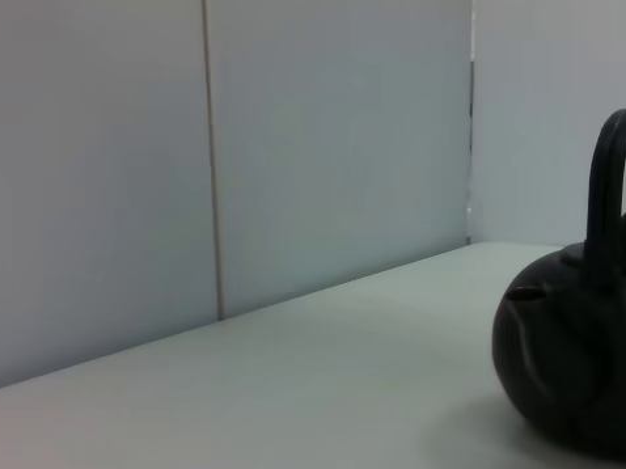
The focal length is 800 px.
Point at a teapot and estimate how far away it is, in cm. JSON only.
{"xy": [609, 362], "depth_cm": 33.2}
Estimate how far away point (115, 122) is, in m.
0.54
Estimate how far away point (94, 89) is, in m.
0.53
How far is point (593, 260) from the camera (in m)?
0.35
